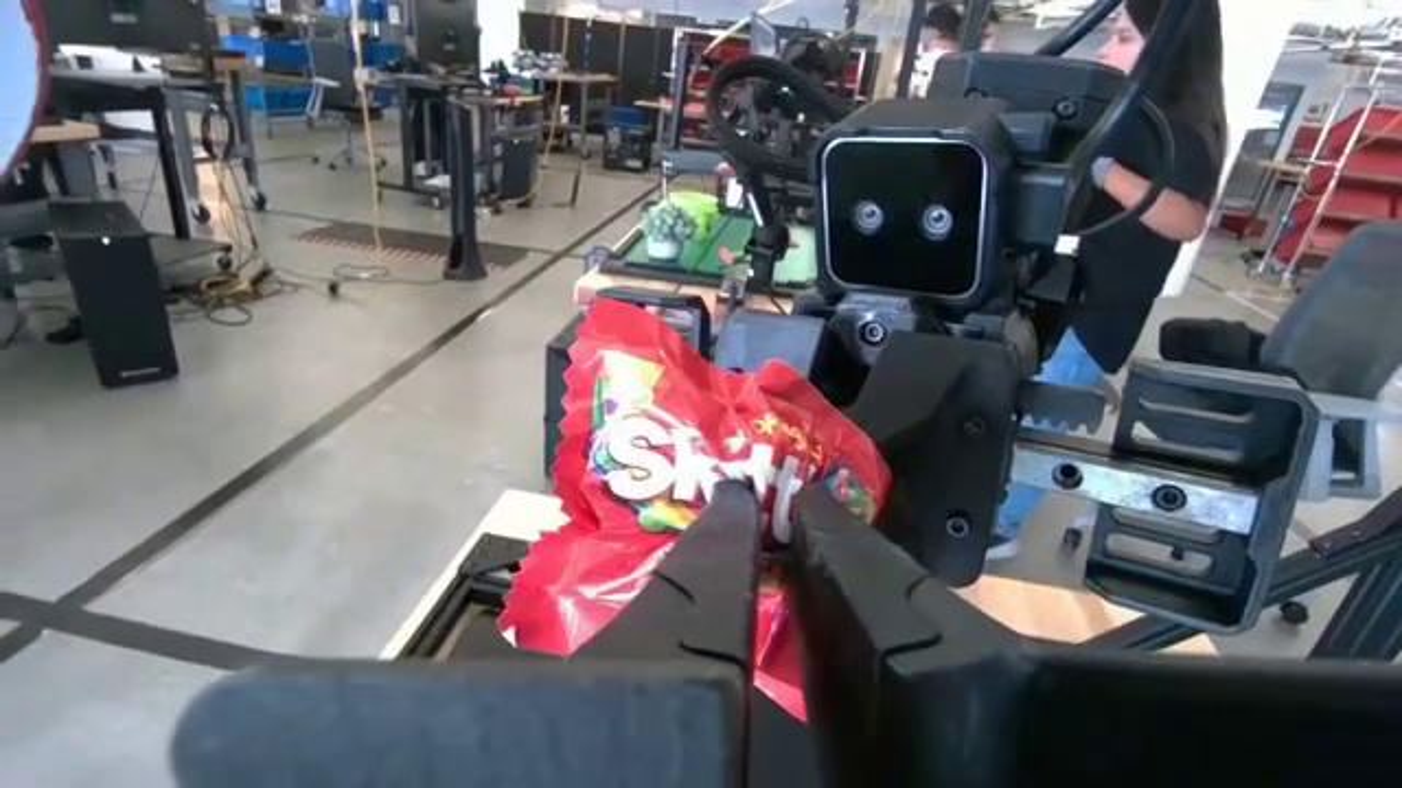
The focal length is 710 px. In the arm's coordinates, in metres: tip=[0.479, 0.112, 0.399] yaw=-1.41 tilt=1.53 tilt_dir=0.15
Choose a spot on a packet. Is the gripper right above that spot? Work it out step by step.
Packet: pixel (667, 515)
Where the gripper would land: (771, 523)
Error right in the image ≈ -0.016 m
Error up in the image ≈ -0.001 m
Image right, in the arm's axes = (cos(yaw), sin(yaw)) = (cos(-1.41), sin(-1.41)) = (0.160, -0.987)
Image up, in the arm's axes = (-sin(yaw), cos(yaw)) = (0.987, 0.160)
Move = error right * image right + error up * image up = -0.016 * (0.160, -0.987) + (-0.001) * (0.987, 0.160) = (-0.004, 0.016) m
Goal = tip + move = (0.479, 0.112) + (-0.004, 0.016) = (0.475, 0.128) m
Length of the move = sqrt((-0.004)^2 + 0.016^2) = 0.016 m
Lined up (within 0.02 m)? 0.016 < 0.02, so yes
